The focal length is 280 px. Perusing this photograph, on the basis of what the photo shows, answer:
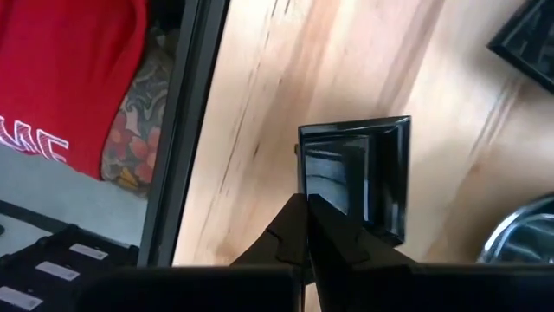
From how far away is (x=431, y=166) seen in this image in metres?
0.136

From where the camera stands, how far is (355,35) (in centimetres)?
13.0

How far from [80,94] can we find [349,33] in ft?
0.994

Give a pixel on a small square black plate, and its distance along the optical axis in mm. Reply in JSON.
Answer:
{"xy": [359, 173], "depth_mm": 134}

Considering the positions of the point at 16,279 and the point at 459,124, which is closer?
the point at 459,124

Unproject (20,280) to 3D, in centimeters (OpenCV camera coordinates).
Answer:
(-27.0, 12.7, 28.7)

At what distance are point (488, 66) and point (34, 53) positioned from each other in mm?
402

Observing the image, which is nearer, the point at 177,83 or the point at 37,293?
the point at 177,83

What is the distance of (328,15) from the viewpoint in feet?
0.426

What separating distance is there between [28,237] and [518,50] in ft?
4.845

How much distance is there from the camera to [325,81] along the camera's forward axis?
5.33 inches

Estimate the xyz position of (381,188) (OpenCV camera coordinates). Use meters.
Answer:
(0.048, 0.015, 0.135)

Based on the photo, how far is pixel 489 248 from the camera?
0.424 ft

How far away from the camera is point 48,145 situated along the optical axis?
314mm

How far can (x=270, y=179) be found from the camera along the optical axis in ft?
0.487

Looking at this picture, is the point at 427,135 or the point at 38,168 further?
the point at 38,168

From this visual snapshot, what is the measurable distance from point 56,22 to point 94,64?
57mm

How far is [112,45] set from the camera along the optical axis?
0.304 meters
